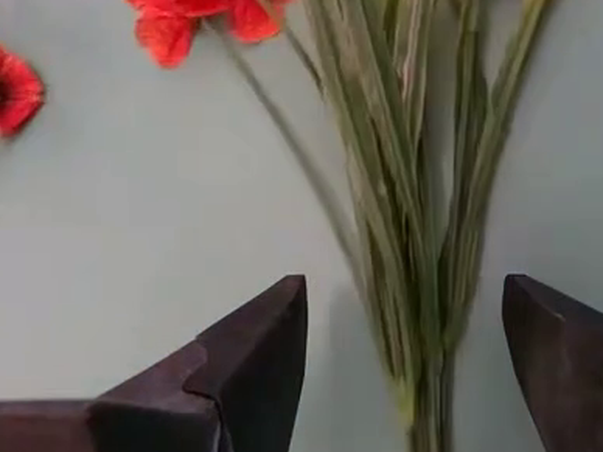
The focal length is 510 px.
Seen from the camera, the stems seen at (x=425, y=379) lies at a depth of 12 centimeters.
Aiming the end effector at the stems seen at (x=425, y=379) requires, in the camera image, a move down.
